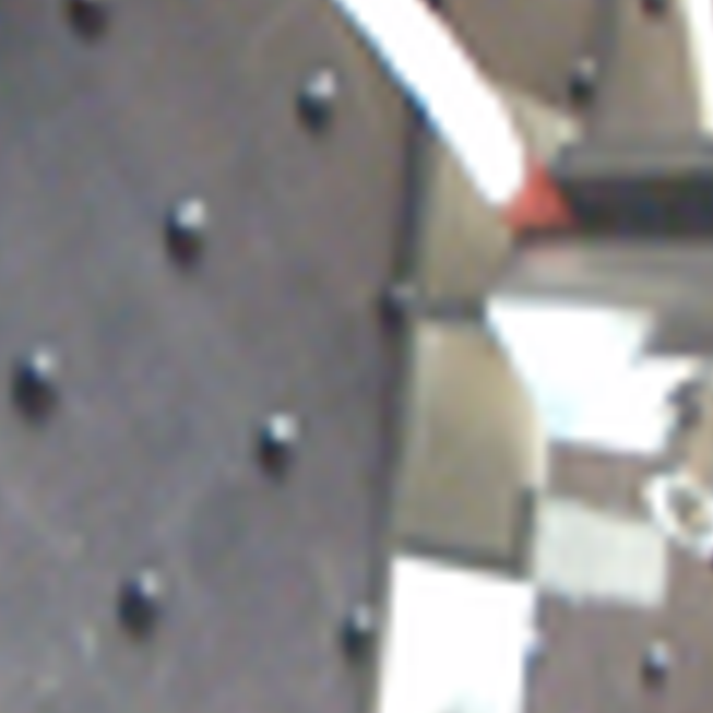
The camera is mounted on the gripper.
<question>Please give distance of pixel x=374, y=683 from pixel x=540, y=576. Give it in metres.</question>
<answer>around 0.030m</answer>
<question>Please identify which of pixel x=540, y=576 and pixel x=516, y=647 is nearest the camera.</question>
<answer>pixel x=540, y=576</answer>
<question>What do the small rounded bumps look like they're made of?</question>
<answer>Possibly metal or shiny plastic</answer>
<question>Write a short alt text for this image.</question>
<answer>Blurry view of a studded grey surface beside white and tan shapes.</answer>
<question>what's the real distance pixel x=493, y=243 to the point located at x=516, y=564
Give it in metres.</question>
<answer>around 0.041m</answer>
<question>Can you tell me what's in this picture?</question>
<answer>It's a blurry close-up of a greyish surface dotted with small, shiny raised bumps, next to tan panels, several bright white pieces and a small red patch.</answer>
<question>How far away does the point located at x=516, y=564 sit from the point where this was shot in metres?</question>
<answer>around 0.153m</answer>
